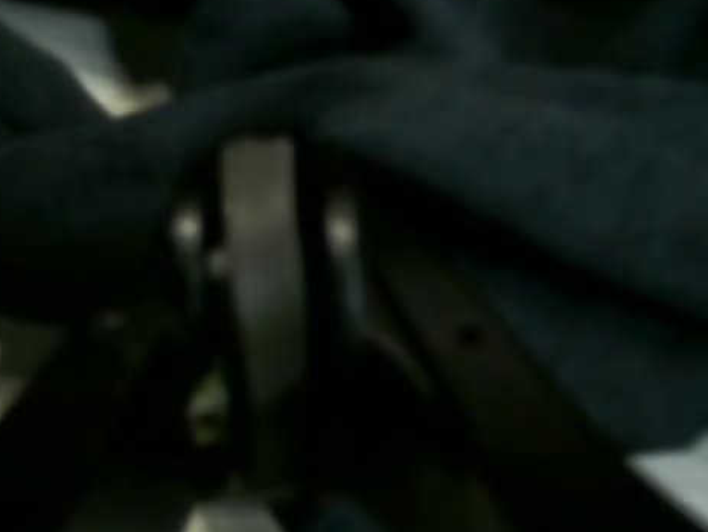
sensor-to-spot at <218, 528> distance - 148 mm.
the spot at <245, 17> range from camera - 142 mm.
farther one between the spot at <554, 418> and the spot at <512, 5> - The spot at <512, 5>.
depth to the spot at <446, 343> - 80 mm.
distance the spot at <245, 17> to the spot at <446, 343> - 84 mm.
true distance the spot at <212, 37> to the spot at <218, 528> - 87 mm.
